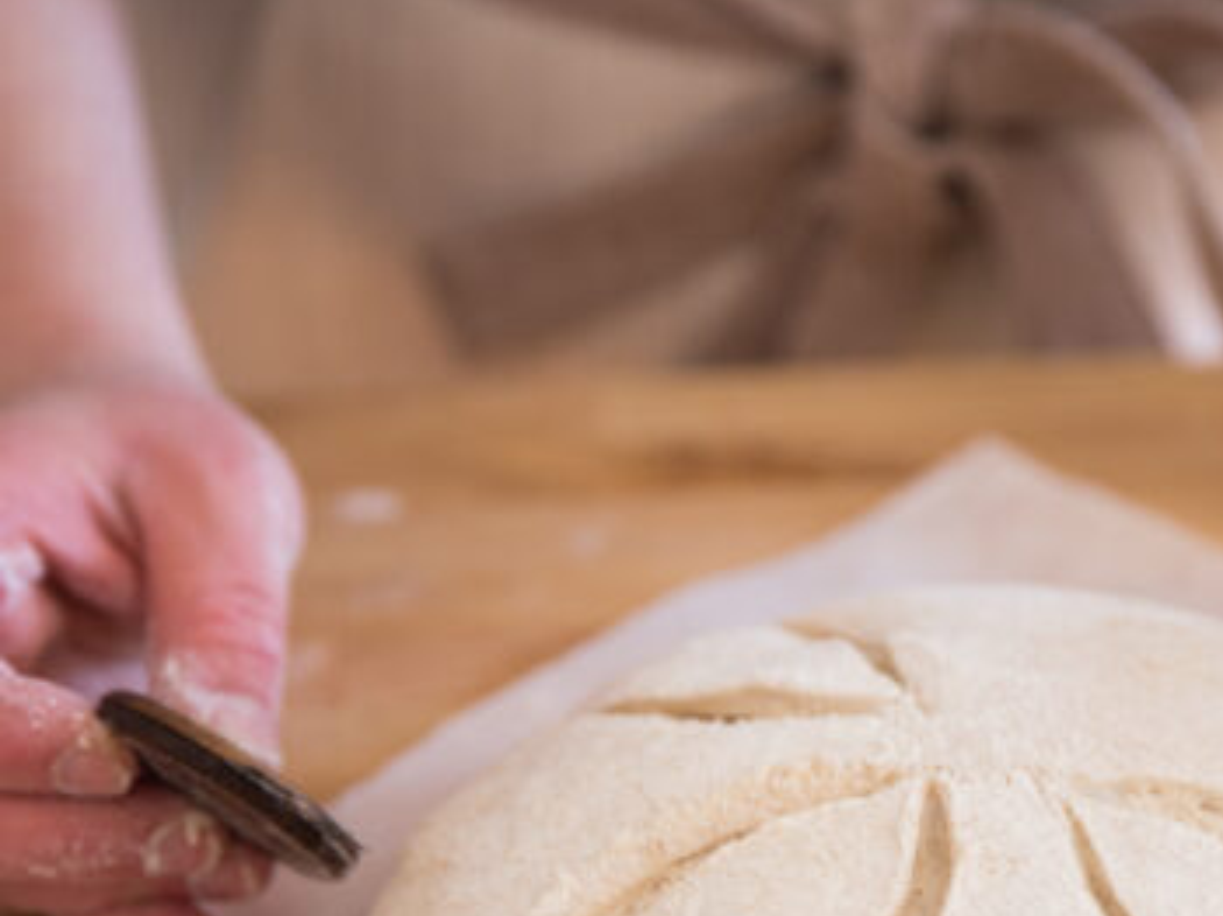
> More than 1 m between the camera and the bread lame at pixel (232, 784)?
No
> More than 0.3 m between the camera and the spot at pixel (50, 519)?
Yes
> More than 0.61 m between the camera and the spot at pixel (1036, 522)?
Yes
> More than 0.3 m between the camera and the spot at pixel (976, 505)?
Yes
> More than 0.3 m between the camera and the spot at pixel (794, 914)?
Yes
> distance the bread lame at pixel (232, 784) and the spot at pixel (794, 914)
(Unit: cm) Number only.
10.2
